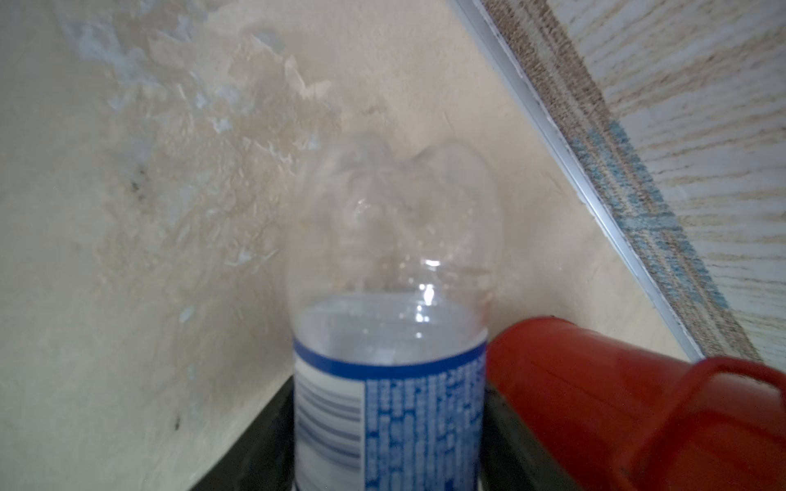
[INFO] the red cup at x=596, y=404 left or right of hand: right
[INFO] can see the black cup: false
